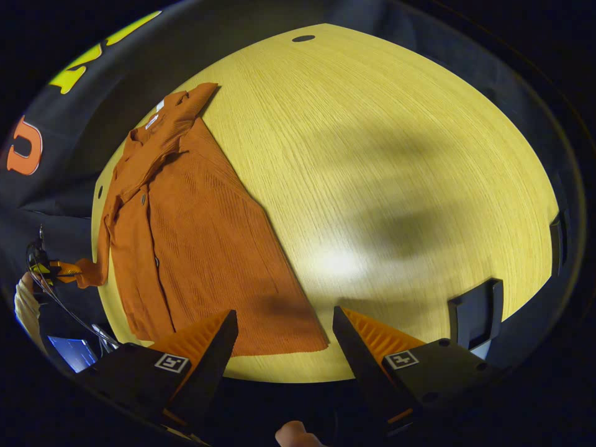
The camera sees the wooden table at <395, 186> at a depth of 6.2 in.
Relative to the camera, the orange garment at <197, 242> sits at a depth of 8.5 in.
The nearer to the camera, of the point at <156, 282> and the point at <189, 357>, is the point at <189, 357>.
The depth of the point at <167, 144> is 9.3 in.
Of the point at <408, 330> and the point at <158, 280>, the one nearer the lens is the point at <408, 330>.
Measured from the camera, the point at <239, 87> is 10.2 in away.
